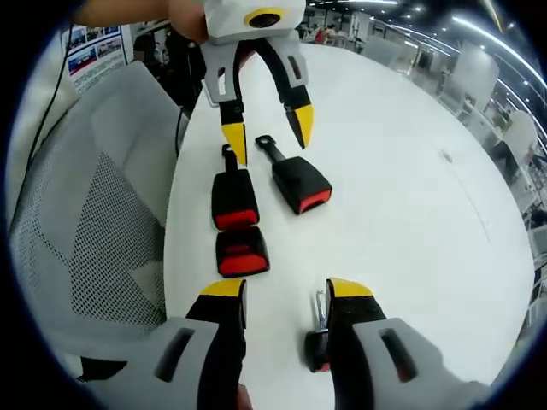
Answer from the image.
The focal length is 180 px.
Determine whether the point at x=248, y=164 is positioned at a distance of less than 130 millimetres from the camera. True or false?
false
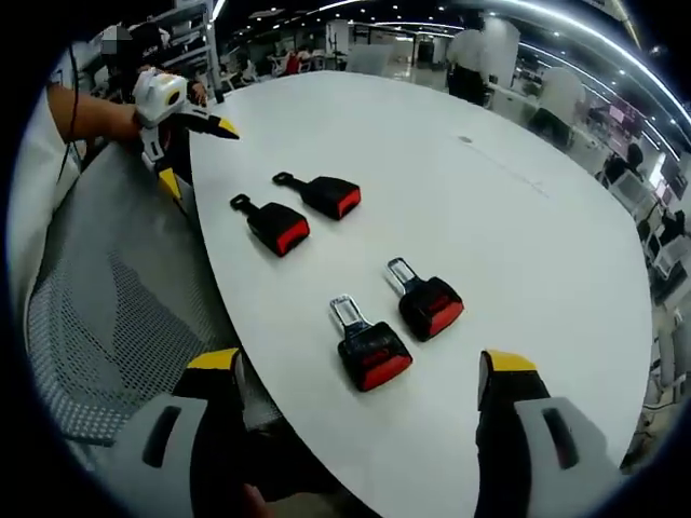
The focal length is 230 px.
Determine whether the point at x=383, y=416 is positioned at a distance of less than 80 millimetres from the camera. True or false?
false
